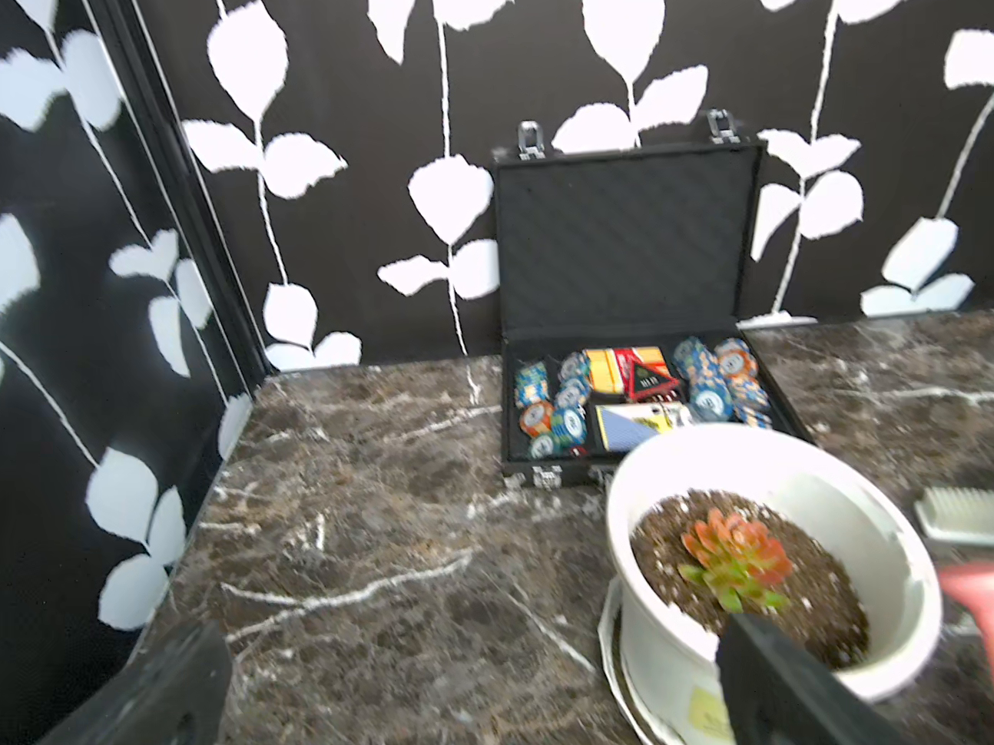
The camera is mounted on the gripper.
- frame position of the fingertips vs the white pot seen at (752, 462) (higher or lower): lower
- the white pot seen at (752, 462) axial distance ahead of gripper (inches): 9
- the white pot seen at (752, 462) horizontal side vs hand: right
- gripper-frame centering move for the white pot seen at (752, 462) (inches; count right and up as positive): (8, -6)
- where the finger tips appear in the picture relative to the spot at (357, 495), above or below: below
